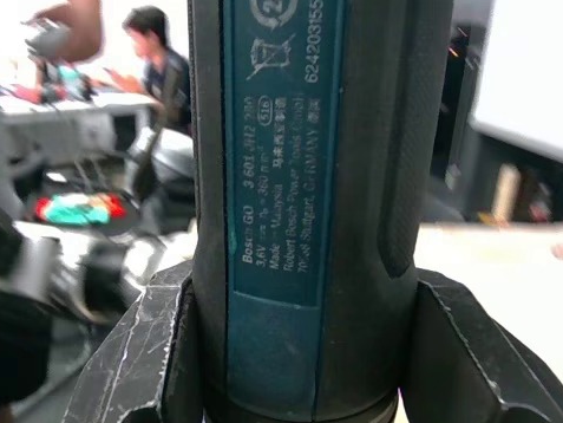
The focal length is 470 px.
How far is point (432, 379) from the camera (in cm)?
7.4
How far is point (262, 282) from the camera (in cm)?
6.7
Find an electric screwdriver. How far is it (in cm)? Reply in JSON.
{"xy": [319, 45], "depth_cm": 5.7}
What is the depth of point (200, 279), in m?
0.074
